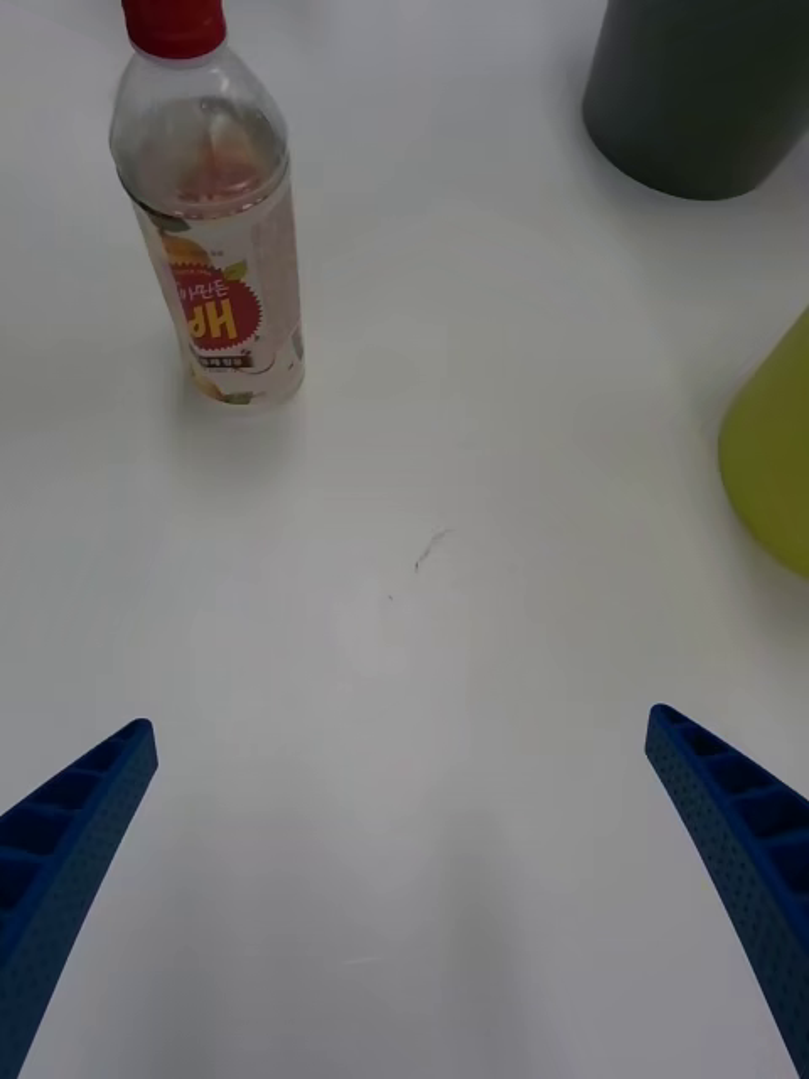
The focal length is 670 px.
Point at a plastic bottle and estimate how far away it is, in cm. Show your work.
Location: (216, 220)
Endpoints: (133, 207), (289, 194)
Apparent size = sqrt((289 - 133)**2 + (207 - 194)**2) = 157 px
Physical size ~ 6.0 cm
Depth = focal length * physical size / apparent size = 670 * 6.0 / 157 = 25.6 cm
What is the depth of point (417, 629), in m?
0.342
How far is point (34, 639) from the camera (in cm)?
31.3
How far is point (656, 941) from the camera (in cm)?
30.2
